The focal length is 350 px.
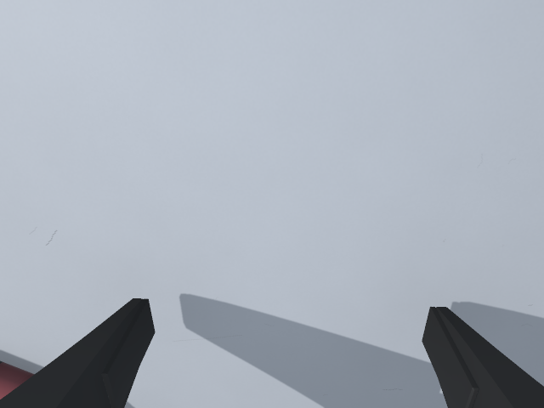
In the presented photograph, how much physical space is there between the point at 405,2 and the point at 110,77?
0.263 ft

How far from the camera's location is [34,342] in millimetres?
146

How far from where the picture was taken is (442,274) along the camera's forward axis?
0.120 metres

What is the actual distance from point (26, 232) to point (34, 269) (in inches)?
0.62

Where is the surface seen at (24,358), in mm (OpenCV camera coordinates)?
(-106, 66, 150)

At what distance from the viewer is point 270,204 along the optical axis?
11.2 cm

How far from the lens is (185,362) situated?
14.6 centimetres

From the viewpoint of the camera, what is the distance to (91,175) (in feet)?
0.365

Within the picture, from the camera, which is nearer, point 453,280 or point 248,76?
point 248,76

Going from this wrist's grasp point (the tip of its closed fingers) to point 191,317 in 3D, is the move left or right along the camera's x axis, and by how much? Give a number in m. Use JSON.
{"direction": "left", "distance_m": 0.036}

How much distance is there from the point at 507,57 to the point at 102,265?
0.141 metres

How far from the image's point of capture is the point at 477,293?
0.123 meters

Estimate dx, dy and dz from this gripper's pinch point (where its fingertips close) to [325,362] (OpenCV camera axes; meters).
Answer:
(0.017, 0.024, 0.020)

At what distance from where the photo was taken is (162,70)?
0.096 metres

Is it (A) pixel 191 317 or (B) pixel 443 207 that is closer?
(B) pixel 443 207

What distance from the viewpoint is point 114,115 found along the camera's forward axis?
0.103m

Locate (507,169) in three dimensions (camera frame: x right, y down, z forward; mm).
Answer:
(69, -10, 103)

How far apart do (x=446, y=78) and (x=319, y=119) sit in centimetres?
3.5

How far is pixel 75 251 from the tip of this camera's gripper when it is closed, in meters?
0.079

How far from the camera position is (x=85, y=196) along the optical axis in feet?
0.376

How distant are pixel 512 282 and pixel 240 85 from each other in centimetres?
11.2

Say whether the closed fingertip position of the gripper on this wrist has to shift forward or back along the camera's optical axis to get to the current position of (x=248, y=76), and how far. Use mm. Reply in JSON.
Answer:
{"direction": "back", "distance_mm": 25}

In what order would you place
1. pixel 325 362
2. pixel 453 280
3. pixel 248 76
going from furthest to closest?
pixel 325 362
pixel 453 280
pixel 248 76

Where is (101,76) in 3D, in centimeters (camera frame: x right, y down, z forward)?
(-4.8, -3.6, 9.8)

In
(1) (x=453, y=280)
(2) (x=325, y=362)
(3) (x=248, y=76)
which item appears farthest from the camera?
(2) (x=325, y=362)
